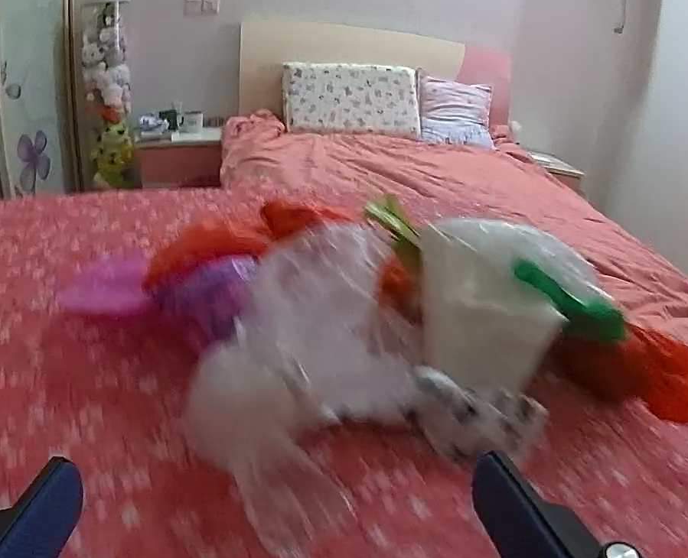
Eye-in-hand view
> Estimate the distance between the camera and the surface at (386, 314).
27 cm
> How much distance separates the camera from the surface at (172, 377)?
24 cm
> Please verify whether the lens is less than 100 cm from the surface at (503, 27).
no
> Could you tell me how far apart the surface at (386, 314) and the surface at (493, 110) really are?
263 cm
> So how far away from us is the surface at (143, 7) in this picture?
202 cm
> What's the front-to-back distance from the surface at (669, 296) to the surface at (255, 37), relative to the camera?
106 cm
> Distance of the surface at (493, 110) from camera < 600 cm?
yes
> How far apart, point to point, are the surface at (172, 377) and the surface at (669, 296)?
134 cm
